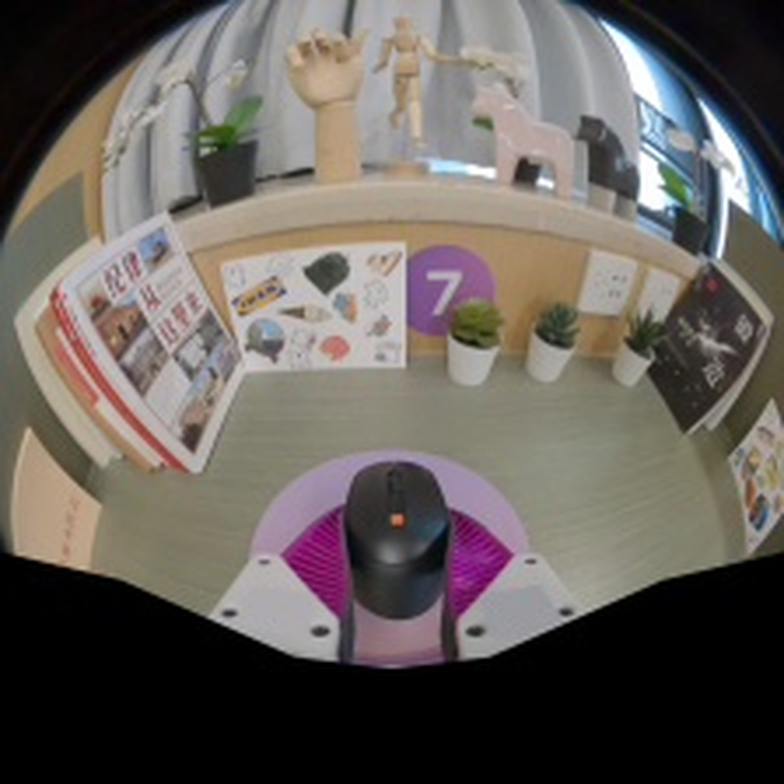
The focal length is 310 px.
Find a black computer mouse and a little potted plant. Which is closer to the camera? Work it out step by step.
Black computer mouse: at (397, 516), depth ≈ 11.9 cm
Little potted plant: at (474, 337), depth ≈ 31.5 cm
Depths: 11.9 < 31.5
Answer: black computer mouse
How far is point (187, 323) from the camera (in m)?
0.27
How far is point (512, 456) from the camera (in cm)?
28.3
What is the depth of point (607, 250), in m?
0.28
